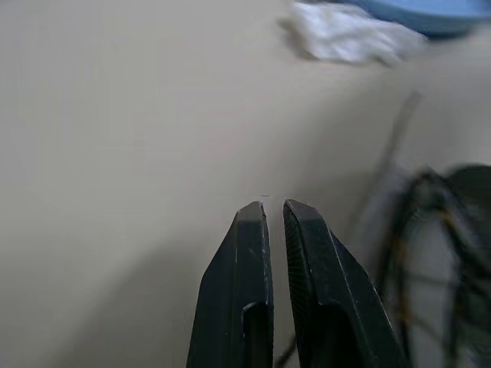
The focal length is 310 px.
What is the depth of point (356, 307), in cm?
5.9
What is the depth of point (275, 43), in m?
0.244
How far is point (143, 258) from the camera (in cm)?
12.2
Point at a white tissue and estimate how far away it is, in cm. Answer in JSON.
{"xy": [338, 32], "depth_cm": 25.4}
